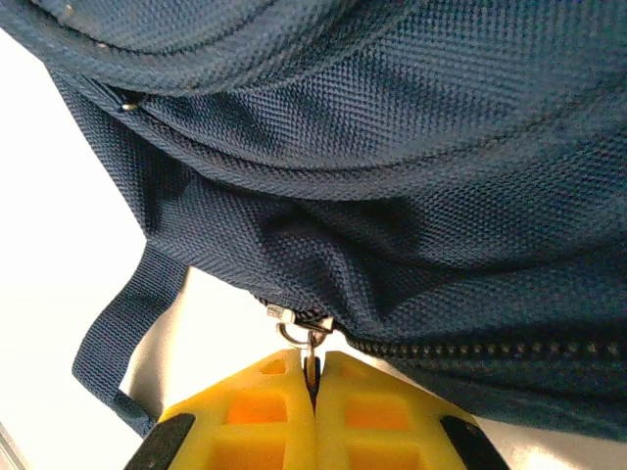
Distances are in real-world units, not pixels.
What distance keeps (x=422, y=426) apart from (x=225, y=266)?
0.161 feet

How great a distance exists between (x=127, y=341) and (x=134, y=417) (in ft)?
0.118

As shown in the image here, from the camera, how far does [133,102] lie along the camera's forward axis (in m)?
0.083

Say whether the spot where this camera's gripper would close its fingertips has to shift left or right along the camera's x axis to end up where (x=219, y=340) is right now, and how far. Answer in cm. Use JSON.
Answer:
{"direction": "left", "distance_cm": 3.5}

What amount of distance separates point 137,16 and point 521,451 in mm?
125

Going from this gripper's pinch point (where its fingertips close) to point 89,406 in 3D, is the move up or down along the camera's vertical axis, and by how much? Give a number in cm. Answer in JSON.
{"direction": "down", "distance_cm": 5.1}

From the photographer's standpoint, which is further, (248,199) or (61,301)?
(61,301)

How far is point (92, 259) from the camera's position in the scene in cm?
17.9

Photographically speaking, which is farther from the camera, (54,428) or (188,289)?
(54,428)

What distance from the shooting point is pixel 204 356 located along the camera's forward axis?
0.147 m

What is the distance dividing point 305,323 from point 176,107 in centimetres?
5.3

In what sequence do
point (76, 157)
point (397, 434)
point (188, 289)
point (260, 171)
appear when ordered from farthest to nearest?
point (76, 157) > point (188, 289) > point (260, 171) > point (397, 434)

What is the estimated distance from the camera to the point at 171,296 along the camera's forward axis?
0.148 meters

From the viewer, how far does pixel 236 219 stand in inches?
3.24

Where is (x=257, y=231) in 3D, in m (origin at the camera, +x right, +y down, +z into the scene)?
(-0.011, -0.001, 0.080)

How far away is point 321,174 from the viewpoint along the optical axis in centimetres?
7.3

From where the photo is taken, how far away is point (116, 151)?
0.095m

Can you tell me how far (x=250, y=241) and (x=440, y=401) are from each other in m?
0.047

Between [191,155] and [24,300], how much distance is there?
0.194 meters

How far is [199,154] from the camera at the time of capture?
8.3 centimetres

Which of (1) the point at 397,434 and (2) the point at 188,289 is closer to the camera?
(1) the point at 397,434

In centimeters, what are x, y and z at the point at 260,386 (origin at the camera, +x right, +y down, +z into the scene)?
(-1.0, 2.9, 7.3)

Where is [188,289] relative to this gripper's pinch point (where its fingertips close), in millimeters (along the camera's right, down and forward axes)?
(-49, -13, 55)

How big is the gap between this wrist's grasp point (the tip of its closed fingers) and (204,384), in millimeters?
72

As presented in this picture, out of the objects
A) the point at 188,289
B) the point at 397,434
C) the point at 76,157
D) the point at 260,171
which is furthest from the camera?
the point at 76,157

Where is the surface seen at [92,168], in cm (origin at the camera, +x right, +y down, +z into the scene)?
(-10.0, -3.0, 17.4)

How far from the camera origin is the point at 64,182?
18.7cm
